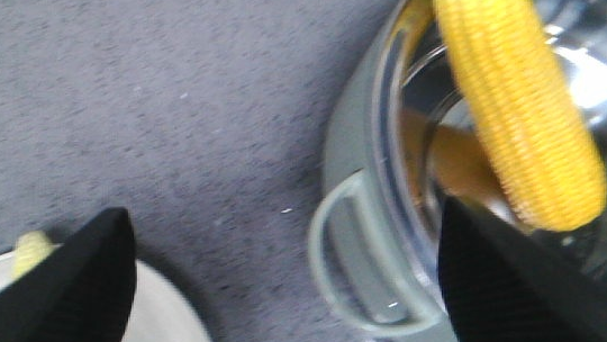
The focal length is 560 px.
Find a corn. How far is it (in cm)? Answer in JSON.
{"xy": [542, 153], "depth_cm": 28.1}
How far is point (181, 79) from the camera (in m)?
0.406
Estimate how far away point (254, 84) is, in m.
0.408
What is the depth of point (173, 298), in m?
0.324
